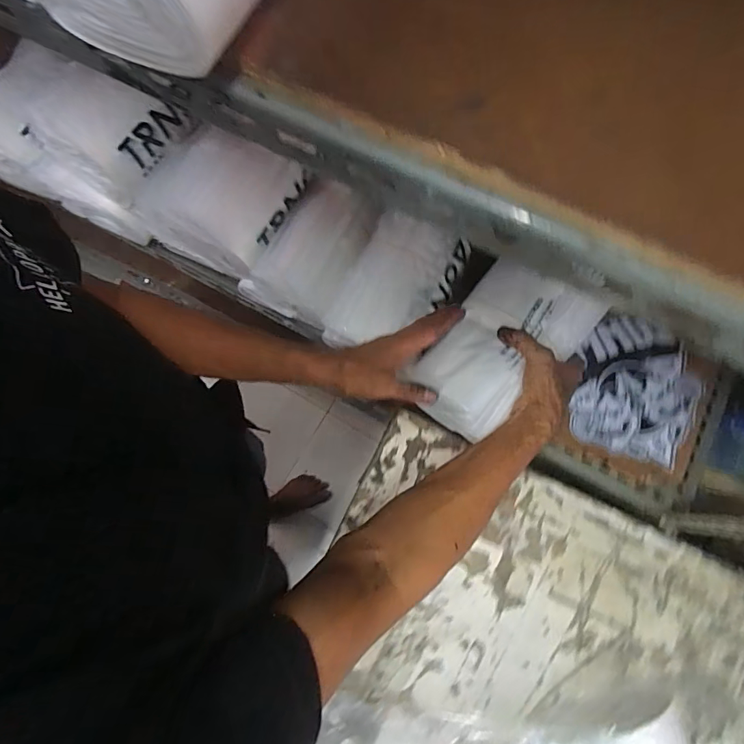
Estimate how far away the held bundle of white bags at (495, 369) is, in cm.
53.7
